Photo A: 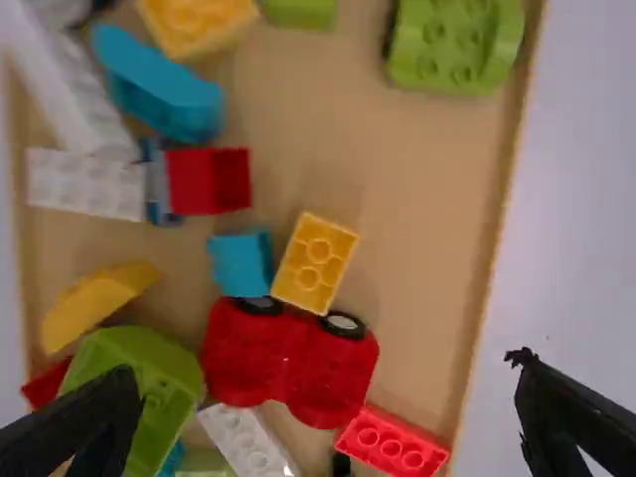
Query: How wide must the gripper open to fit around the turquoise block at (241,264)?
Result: approx. 3.3 cm
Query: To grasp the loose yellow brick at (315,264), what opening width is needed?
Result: approx. 3.2 cm
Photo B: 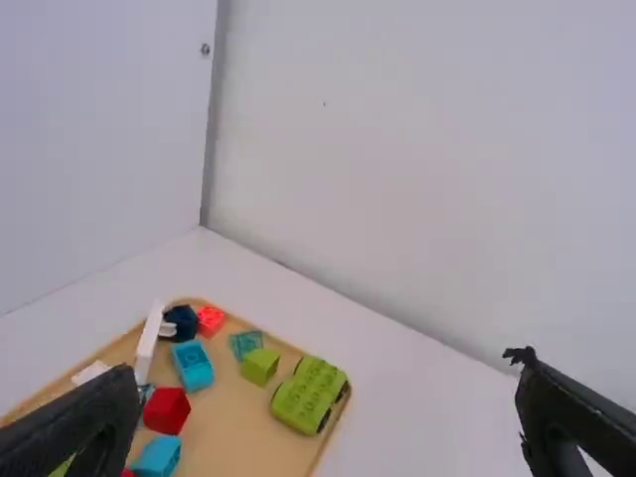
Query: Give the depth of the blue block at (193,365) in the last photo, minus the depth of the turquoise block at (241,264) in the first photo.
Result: 23.0 cm
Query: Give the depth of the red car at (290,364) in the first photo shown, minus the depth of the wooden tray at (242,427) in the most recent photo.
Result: -18.8 cm
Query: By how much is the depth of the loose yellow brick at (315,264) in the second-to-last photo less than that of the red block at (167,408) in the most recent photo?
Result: 16.4 cm
